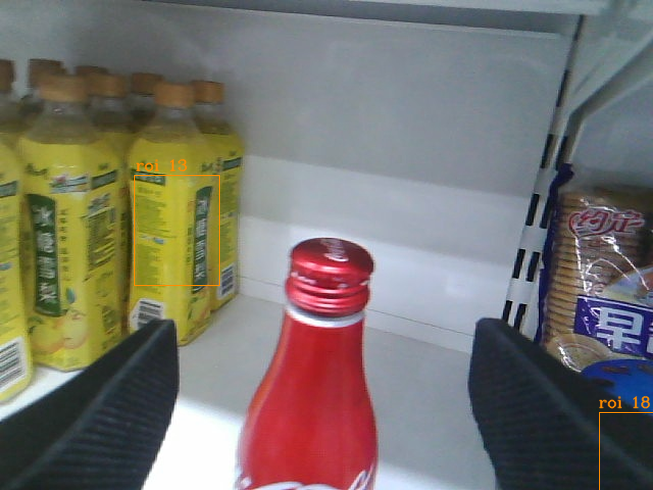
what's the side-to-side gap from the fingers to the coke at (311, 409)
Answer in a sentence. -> The lateral offset of the coke at (311, 409) from the gripper fingertips is 0.5 centimeters to the left.
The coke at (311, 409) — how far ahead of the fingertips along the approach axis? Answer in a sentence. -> Ignoring sideways offset, the coke at (311, 409) is ahead of the fingertips along the gripper's pointing direction by 3.6 centimeters.
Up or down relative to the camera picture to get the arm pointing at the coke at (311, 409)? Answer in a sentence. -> In the wrist camera frame, the gripper points at the coke at (311, 409) by going down.
